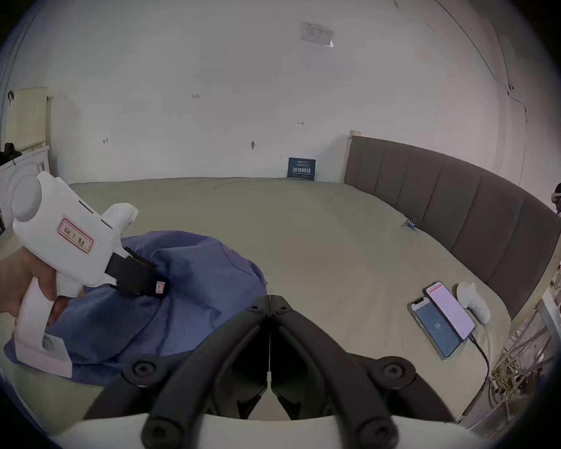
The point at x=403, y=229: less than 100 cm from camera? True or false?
true
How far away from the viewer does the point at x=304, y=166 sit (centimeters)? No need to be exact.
About 109 cm.
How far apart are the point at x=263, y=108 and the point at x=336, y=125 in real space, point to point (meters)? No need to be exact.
Just about 0.47 m.
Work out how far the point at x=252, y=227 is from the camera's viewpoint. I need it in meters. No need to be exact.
Around 0.48 m.
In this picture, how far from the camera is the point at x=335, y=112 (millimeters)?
Looks like 952 mm.
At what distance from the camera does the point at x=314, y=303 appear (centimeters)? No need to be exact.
Around 29 cm.
